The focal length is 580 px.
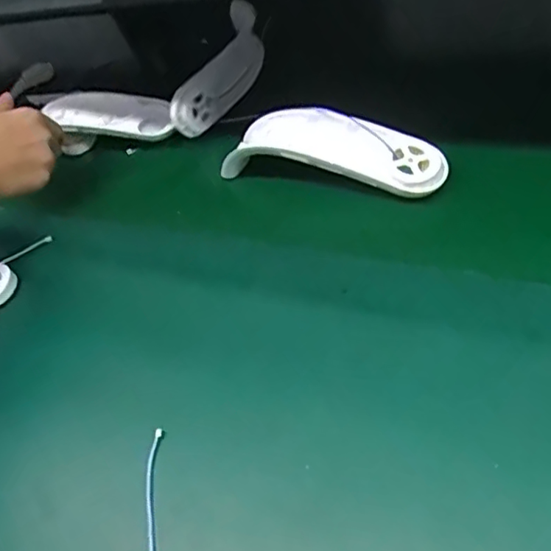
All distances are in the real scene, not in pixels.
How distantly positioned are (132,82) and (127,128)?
0.800 feet

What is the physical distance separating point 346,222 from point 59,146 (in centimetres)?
33.2

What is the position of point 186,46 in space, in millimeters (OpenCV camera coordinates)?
(-118, -304, 775)

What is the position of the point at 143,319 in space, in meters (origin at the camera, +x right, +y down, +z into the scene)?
(-0.111, 0.037, 0.494)

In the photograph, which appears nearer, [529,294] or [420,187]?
[529,294]

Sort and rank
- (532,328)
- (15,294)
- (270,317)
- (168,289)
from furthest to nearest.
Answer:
(15,294) → (168,289) → (270,317) → (532,328)

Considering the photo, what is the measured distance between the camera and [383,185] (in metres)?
0.44

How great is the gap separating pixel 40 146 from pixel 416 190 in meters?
0.36

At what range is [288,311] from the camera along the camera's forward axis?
42.3cm

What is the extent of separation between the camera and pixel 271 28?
2.050 ft

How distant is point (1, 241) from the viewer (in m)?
0.62

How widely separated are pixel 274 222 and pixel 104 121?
0.25 m

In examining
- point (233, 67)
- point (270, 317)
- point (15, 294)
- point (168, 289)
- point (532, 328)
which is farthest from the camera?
point (233, 67)

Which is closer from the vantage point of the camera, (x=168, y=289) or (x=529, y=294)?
(x=529, y=294)

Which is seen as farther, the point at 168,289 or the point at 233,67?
the point at 233,67

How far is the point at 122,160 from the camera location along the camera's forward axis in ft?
2.02

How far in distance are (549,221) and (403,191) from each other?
0.14 metres

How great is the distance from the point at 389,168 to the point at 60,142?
354 mm

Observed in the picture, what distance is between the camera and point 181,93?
54.8 cm

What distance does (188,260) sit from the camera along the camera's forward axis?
0.47 m

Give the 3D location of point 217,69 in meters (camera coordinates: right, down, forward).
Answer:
(-0.057, -0.205, 0.582)

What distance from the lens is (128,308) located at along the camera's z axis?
499 mm

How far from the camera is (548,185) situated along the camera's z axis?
478 mm
